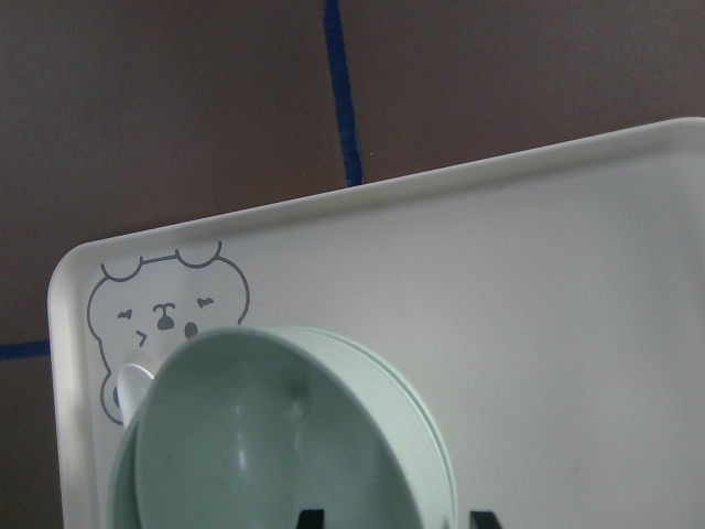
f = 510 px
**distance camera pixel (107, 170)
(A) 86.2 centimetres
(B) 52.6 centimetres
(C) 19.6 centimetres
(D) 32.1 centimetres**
D

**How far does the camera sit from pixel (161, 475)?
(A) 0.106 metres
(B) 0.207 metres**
B

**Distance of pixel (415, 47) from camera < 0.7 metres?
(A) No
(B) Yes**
B

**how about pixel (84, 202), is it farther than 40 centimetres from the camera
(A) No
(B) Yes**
A

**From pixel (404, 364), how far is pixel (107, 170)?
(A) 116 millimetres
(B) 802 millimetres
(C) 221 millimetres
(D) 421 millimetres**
C

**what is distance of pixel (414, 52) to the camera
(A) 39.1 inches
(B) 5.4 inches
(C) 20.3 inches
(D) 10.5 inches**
D

